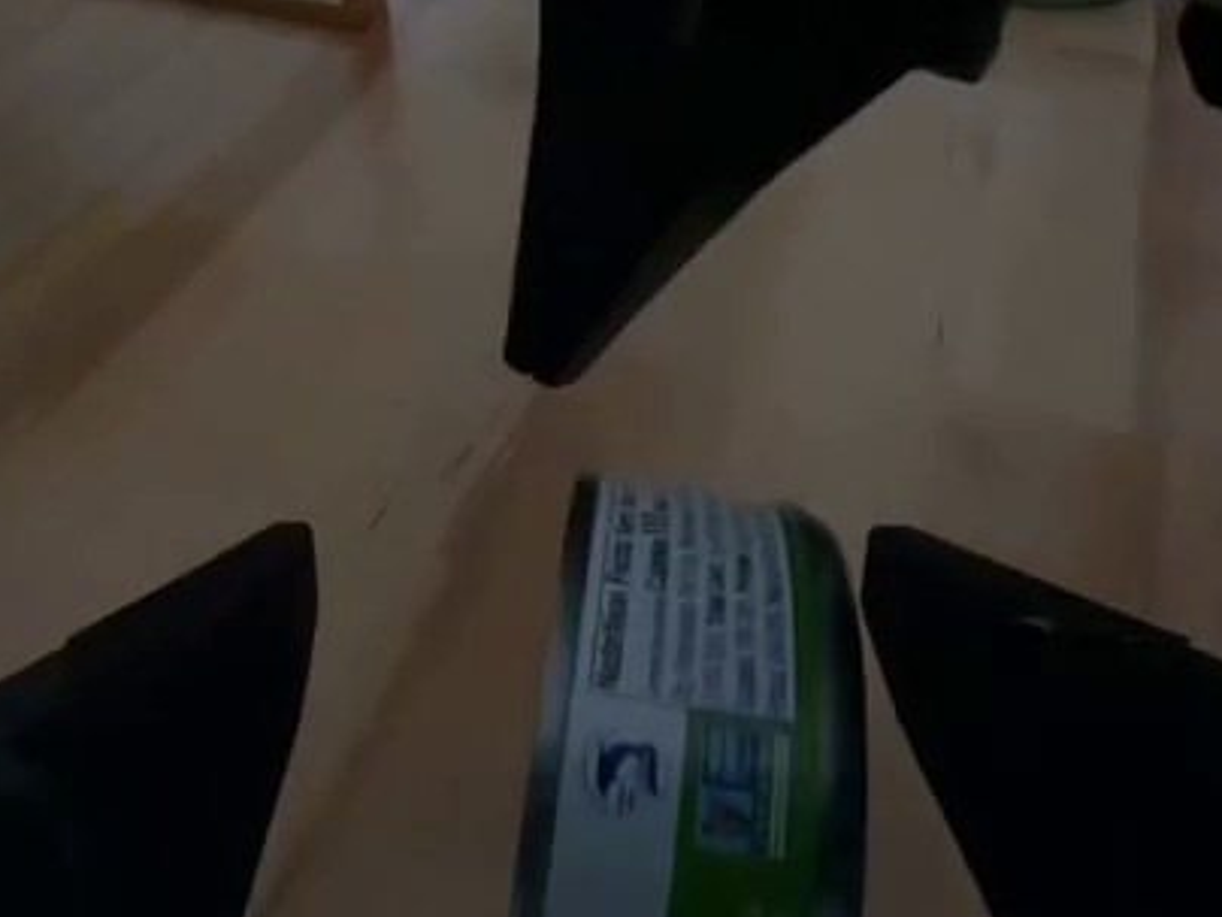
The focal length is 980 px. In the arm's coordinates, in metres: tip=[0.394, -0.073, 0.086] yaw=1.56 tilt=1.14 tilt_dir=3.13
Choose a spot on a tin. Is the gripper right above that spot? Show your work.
Tin: at (706, 709)
Where the gripper would land: (605, 581)
Gap right in the picture ≈ 0.009 m
Gap up in the picture ≈ -0.015 m
Picture right, in the arm's axes = (cos(yaw), sin(yaw)) = (cos(1.56), sin(1.56)) = (0.011, 1.000)
Picture up, in the arm's axes = (-sin(yaw), cos(yaw)) = (-1.000, 0.011)
Move = gap right × picture right + gap up × picture up = 0.009 × (0.011, 1.000) + (-0.015) × (-1.000, 0.011) = (0.015, 0.009) m
New position = tip + move = (0.394, -0.073) + (0.015, 0.009) = (0.409, -0.064) m
Distance to move = √(0.015² + 0.009²) = 0.017 m
Lined up (within 0.02 m)? 0.017 < 0.02, so yes
